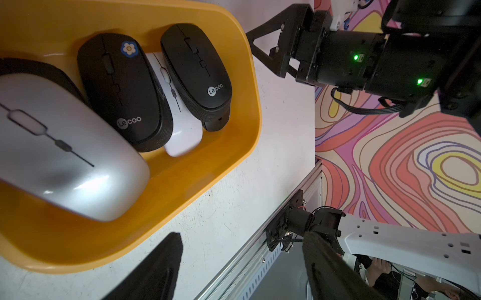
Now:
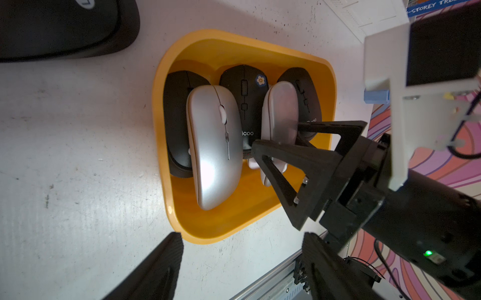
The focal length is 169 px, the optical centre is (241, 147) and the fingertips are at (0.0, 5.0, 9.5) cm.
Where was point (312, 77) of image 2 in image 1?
[205, 31]
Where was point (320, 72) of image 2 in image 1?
[215, 23]
